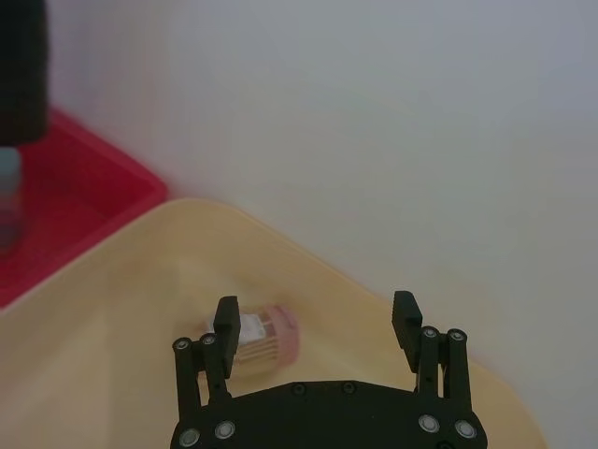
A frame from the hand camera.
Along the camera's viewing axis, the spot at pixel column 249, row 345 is 10.2 inches out.
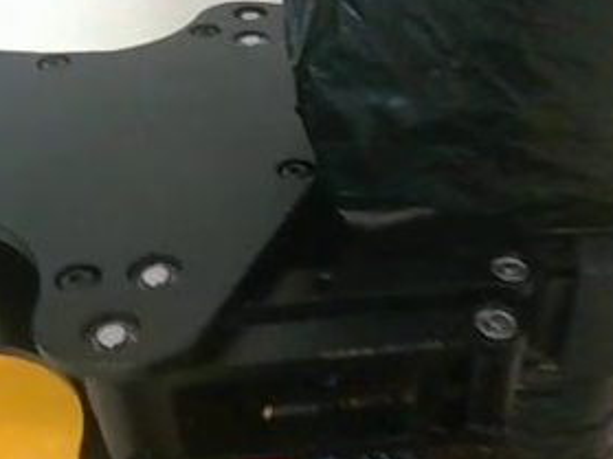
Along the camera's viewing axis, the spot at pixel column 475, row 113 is 3.8 inches out.
